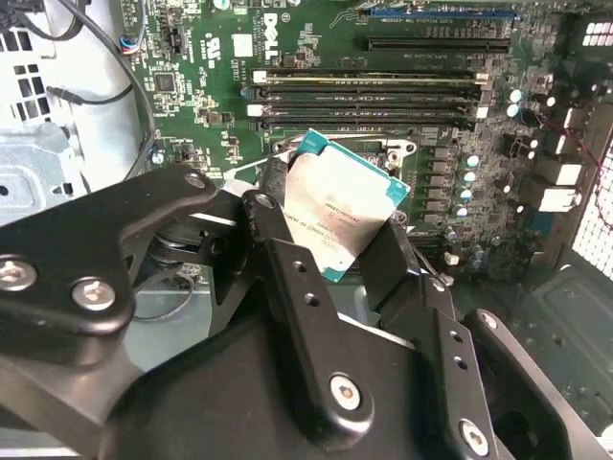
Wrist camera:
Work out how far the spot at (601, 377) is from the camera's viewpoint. 21.1 cm
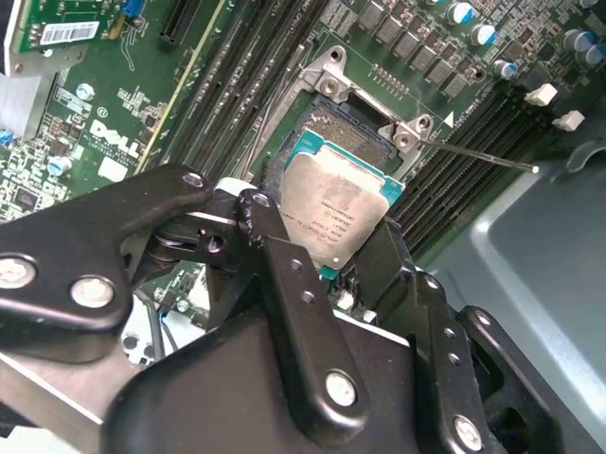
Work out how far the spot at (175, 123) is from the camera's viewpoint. 18.9 cm
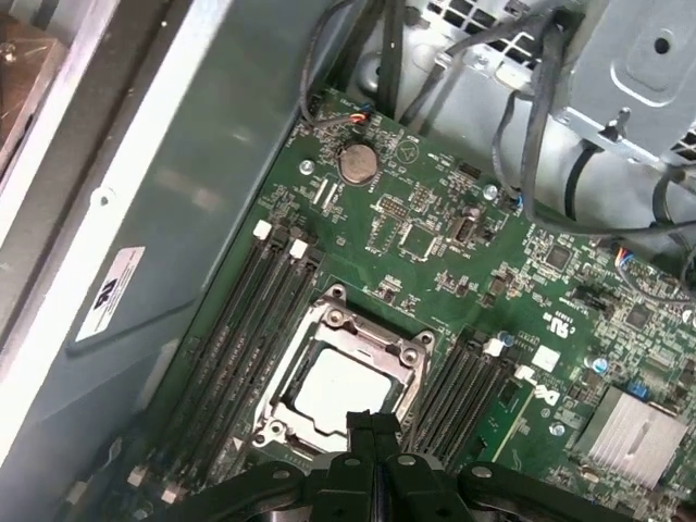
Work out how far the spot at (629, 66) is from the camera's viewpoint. 15.4 cm
